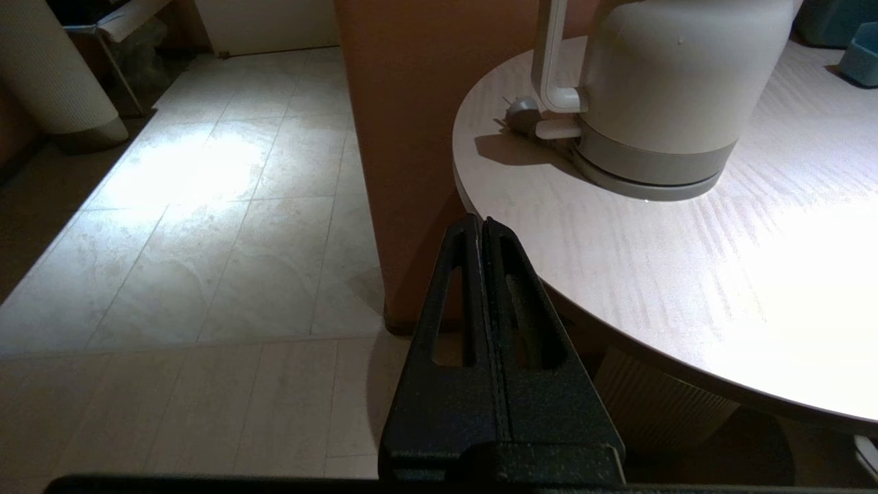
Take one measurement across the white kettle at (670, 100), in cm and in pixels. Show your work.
Actual span ≈ 16.4 cm
Opposite edges: (541, 100), (756, 100)
Span in pixels = 756 - 541 = 215 px
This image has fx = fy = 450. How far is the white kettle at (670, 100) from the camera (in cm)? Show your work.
Distance = focal length · actual span / span in pixels = 450 · 16.4 / 215 = 34.3 cm
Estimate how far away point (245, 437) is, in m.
1.061
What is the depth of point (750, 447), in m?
0.941
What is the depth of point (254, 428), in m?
1.073
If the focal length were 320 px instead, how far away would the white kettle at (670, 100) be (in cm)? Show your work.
Distance = focal length · actual span / span in pixels = 320 · 16.4 / 215 = 24.4 cm
